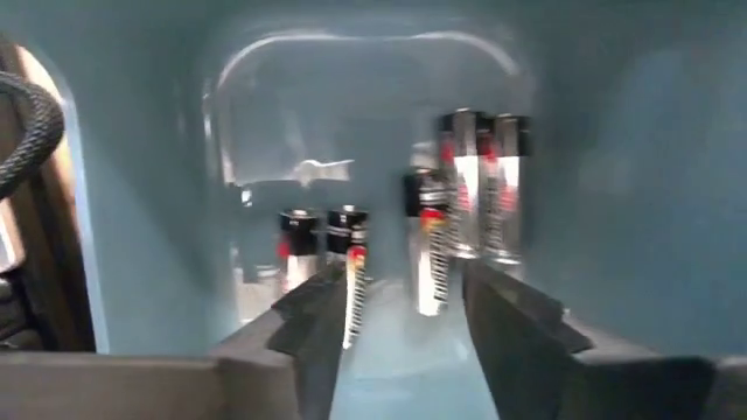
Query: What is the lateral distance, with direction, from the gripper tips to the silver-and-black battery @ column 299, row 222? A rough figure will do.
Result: Left 4 centimetres.
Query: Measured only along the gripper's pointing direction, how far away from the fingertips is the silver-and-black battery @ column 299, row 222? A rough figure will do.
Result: 3 centimetres.
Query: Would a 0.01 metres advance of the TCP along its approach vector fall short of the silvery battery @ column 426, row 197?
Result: Yep.
